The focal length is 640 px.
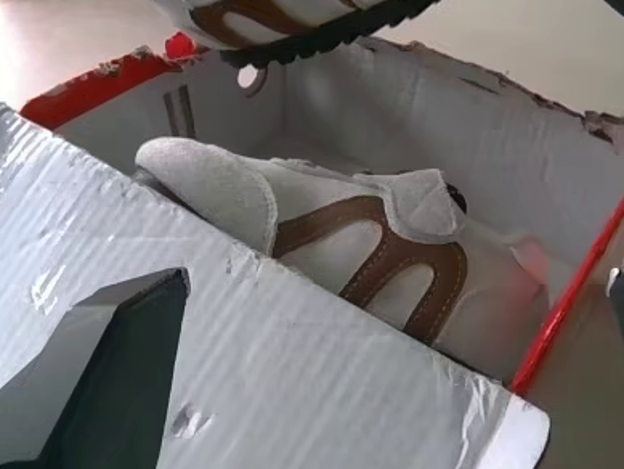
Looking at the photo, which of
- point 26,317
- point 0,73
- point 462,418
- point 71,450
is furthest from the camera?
point 0,73

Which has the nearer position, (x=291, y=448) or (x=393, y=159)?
(x=291, y=448)

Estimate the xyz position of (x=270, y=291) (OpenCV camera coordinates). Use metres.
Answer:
(-0.009, 0.013, 0.141)

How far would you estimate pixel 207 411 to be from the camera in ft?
0.450

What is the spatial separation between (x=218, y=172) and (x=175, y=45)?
0.093 m

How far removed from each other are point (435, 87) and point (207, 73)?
0.094 meters

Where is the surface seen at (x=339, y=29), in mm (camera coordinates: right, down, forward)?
(10, -70, 218)

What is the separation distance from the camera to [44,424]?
0.063m

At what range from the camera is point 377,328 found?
0.131 m

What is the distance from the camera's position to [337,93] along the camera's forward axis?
0.945ft

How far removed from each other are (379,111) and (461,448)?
18.1cm

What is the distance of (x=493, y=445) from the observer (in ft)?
0.381

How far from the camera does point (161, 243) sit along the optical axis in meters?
0.154

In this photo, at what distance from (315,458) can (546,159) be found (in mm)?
145

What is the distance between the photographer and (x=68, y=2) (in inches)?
17.12

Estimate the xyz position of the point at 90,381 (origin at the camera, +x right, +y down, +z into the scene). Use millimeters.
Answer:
(-24, 16, 68)

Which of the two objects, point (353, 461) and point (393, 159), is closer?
point (353, 461)

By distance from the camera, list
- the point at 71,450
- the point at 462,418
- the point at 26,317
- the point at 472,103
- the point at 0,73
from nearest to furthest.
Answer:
the point at 71,450 → the point at 462,418 → the point at 26,317 → the point at 472,103 → the point at 0,73

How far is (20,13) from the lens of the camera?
0.421 m

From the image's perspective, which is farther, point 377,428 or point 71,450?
point 377,428

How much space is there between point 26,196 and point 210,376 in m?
0.076

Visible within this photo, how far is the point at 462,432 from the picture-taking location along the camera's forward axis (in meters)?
0.119

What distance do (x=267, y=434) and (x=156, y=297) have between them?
0.183 ft
